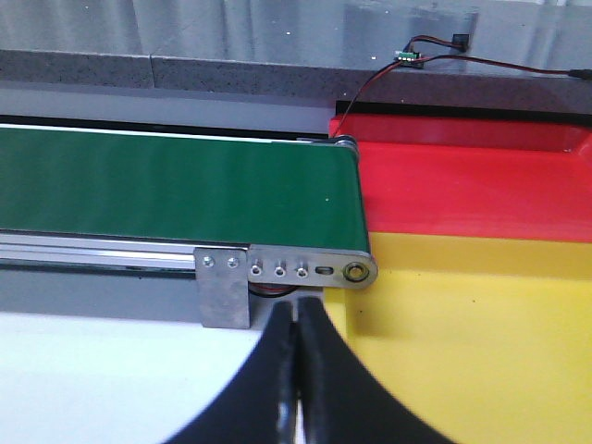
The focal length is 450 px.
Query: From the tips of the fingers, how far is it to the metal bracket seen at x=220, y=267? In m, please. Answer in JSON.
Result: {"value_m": 0.182}
